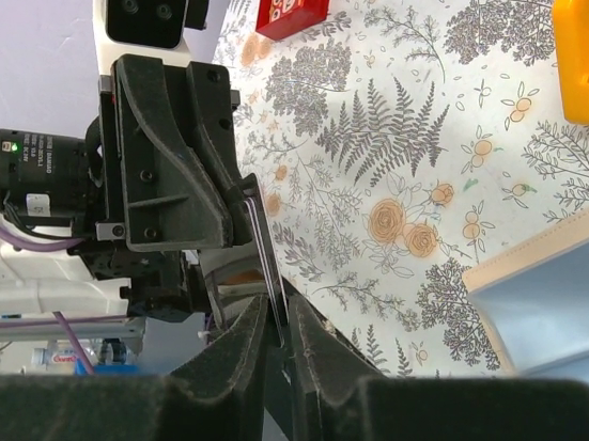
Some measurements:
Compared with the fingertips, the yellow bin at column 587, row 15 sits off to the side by 0.15 metres right.
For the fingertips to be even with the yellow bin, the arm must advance 0.13 metres.
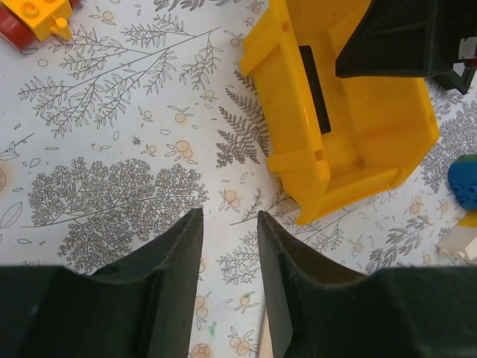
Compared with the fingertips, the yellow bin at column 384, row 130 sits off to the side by 0.14 metres right.
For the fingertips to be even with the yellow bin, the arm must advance 0.13 metres.
